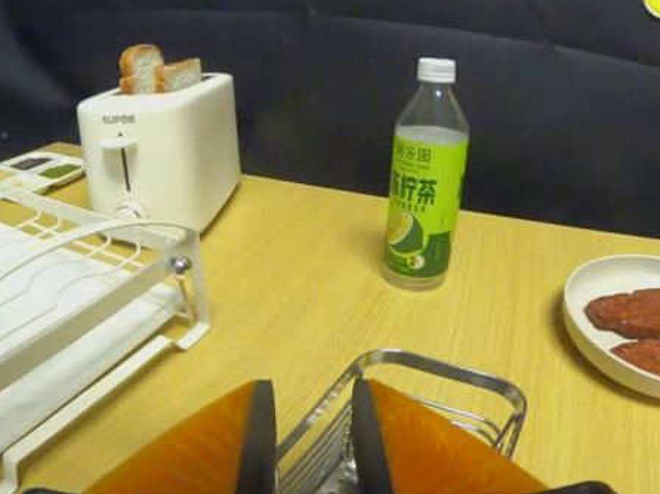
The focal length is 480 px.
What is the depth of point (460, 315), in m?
0.360
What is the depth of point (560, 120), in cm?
56.8
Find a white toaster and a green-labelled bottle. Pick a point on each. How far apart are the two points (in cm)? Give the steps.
White toaster: pixel (160, 150), depth: about 41.0 cm
Green-labelled bottle: pixel (426, 179), depth: about 35.2 cm
Difference across the image: about 22.2 cm
Depth difference = 41.0 - 35.2 = 5.8 cm
Distance = sqrt(difference across the image^2 + depth difference^2) = sqrt(22.2^2 + 5.8^2) = 22.9 cm
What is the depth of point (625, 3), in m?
0.484
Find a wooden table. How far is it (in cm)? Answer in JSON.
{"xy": [307, 290], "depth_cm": 40.0}
